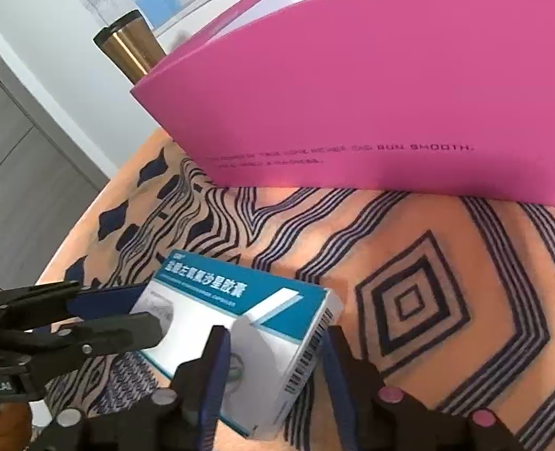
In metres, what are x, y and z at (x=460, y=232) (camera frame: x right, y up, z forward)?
(0.080, -0.001, 0.125)

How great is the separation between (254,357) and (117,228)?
10.08 inches

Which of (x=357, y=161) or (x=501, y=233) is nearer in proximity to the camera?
(x=501, y=233)

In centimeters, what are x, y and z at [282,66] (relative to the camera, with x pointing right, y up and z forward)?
(0.2, 6.8, 12.5)

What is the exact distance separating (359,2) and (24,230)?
56.77 inches

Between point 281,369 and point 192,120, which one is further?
point 192,120

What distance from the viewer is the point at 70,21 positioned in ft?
1.90

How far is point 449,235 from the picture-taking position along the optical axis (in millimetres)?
127

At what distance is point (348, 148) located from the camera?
0.496 feet

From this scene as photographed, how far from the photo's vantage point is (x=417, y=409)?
64 millimetres

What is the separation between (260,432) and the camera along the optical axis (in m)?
0.10

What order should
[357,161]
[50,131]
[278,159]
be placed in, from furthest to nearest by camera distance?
[50,131] → [278,159] → [357,161]

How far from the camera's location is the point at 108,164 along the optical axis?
1.27 m

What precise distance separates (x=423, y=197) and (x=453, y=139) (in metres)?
0.04

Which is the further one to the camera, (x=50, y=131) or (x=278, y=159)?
(x=50, y=131)

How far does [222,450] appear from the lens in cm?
11.0

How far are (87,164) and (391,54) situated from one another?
4.701 feet

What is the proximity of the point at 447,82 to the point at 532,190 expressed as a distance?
6.3cm

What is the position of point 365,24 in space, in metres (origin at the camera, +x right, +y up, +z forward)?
(0.030, 0.070, 0.092)

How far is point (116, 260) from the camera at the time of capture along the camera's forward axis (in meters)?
0.26

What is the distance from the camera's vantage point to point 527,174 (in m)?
0.10

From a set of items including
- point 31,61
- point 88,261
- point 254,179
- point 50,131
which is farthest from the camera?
point 50,131

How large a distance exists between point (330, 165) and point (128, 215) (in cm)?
23.7
